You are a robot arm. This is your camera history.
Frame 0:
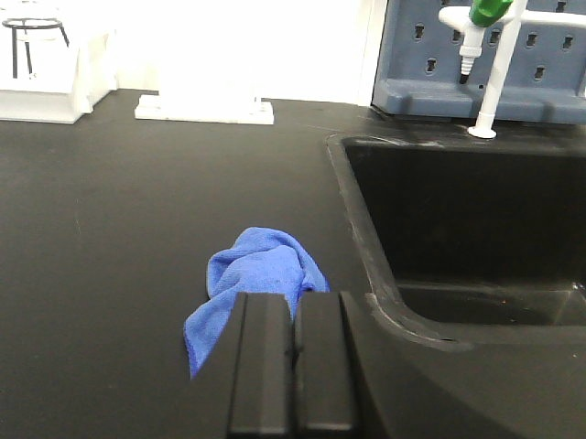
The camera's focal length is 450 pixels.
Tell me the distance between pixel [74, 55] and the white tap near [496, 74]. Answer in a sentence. Between pixel [74, 55] and the white tap near [496, 74], the distance is 622 millimetres.
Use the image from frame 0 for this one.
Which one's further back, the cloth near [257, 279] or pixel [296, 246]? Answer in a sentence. Of the pair the cloth near [257, 279] and pixel [296, 246], the one farther out is pixel [296, 246].
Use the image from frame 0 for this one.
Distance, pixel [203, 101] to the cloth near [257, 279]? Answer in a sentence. The distance from pixel [203, 101] to the cloth near [257, 279] is 509 millimetres.
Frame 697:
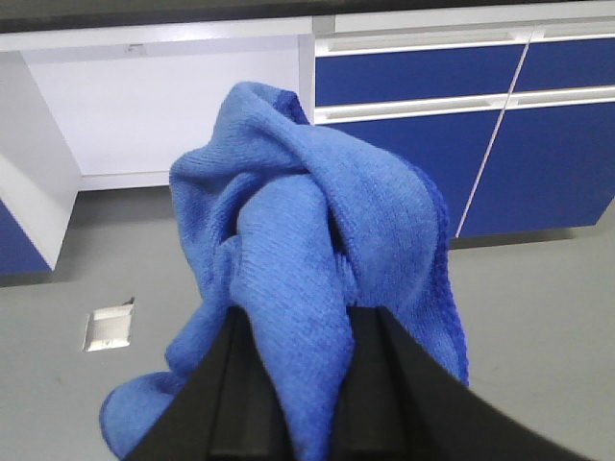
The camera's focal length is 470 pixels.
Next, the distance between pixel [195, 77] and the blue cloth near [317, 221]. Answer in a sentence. A straight line from pixel [195, 77] to the blue cloth near [317, 221] would be 1245 millimetres long.
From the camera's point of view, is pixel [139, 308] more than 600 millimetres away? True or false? True.
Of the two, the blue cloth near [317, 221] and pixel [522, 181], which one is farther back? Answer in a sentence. Of the two, the blue cloth near [317, 221] and pixel [522, 181], the farther is pixel [522, 181].
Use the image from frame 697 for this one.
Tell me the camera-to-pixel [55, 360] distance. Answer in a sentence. The camera sees pixel [55, 360] at a depth of 1177 millimetres.
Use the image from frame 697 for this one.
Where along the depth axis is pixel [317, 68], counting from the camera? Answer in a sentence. The estimated depth of pixel [317, 68] from the camera is 872 millimetres.
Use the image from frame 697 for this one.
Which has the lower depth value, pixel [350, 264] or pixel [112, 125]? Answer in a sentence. Between pixel [350, 264] and pixel [112, 125], the lens is nearest to pixel [350, 264].
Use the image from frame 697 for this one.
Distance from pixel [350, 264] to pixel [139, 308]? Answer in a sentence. A string stretched from pixel [139, 308] to pixel [350, 264] would measure 1269 millimetres.
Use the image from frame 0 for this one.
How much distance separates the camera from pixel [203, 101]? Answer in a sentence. The distance from the camera to pixel [203, 101] is 732 millimetres.
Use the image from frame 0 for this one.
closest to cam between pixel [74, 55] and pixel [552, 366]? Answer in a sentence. Measured from the camera, the closer of pixel [74, 55] and pixel [552, 366] is pixel [552, 366].
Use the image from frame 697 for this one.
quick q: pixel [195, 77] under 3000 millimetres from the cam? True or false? True.
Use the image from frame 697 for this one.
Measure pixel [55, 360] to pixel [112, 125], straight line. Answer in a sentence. The real-world distance between pixel [55, 360] and pixel [112, 125] is approximately 638 millimetres.
